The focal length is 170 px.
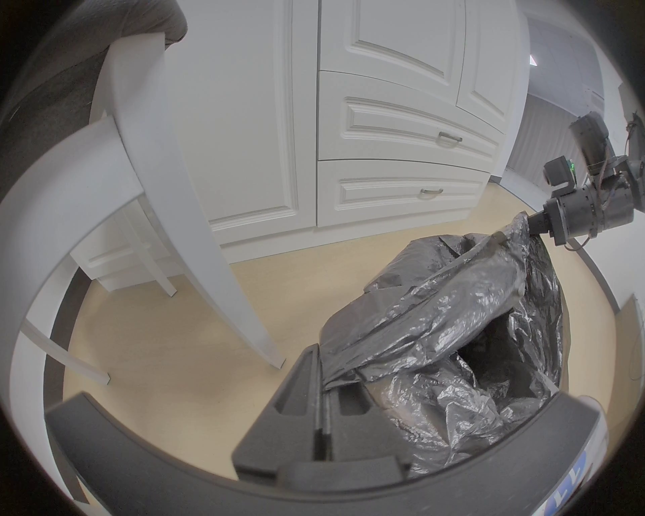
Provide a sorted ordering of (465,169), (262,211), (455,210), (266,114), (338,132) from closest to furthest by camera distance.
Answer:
(266,114) → (338,132) → (262,211) → (465,169) → (455,210)

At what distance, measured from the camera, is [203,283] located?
10.0 cm

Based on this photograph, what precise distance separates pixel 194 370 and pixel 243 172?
0.428 metres

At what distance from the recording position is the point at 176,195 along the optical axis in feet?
0.219

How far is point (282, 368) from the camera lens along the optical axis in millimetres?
299

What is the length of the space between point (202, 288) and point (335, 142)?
370mm

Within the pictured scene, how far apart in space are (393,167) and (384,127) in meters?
0.114

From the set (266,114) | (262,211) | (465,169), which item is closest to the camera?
(266,114)

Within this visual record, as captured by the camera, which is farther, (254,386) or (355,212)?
(355,212)

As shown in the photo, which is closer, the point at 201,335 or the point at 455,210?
the point at 201,335

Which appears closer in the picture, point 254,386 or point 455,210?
point 254,386

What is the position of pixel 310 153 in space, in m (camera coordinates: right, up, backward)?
(-0.024, 0.223, -0.333)

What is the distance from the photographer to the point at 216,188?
32.1 centimetres

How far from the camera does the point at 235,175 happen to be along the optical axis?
1.042ft

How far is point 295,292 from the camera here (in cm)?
42.8

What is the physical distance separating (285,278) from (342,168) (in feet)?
1.022

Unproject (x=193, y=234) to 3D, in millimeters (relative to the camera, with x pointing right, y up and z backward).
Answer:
(-72, 13, -84)

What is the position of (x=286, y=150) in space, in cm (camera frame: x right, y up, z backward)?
(-7.2, 22.0, -31.5)

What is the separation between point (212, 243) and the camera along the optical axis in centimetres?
9.9

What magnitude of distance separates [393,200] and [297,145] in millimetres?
331

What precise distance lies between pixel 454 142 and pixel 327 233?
0.495 meters

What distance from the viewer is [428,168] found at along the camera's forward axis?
17.29 inches

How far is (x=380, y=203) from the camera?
491 millimetres
